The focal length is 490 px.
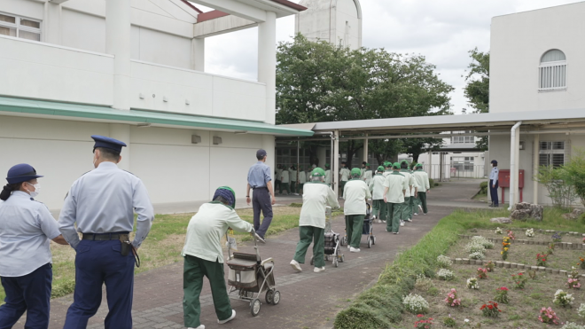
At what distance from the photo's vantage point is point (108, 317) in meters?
4.31

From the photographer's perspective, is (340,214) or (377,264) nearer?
(377,264)

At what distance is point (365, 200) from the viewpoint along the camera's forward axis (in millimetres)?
9875

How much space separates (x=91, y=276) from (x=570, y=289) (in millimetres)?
6575

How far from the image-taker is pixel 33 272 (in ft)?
14.6

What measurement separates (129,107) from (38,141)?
10.5 ft

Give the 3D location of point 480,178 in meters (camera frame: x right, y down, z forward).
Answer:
(23.18, 1.77, 61.65)

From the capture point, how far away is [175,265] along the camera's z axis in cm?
886

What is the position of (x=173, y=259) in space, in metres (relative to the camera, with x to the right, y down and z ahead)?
(-2.28, 1.81, 9.29)

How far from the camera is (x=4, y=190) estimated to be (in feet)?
14.7

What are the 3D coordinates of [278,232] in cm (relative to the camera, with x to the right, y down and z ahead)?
(-37, 181, 1298)

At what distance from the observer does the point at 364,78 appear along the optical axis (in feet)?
96.1

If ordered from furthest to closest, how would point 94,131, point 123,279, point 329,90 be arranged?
point 329,90 > point 94,131 > point 123,279

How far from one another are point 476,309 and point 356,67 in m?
23.7

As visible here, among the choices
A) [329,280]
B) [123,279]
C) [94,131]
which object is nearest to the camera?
[123,279]

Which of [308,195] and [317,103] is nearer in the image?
[308,195]

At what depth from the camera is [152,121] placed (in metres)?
16.0

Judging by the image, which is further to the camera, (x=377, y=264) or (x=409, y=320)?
(x=377, y=264)

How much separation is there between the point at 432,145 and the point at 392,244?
31.9 meters

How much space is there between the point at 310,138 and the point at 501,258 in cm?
1606

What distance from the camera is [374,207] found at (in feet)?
50.3

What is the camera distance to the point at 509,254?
9897 millimetres

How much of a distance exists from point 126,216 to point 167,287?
10.8ft
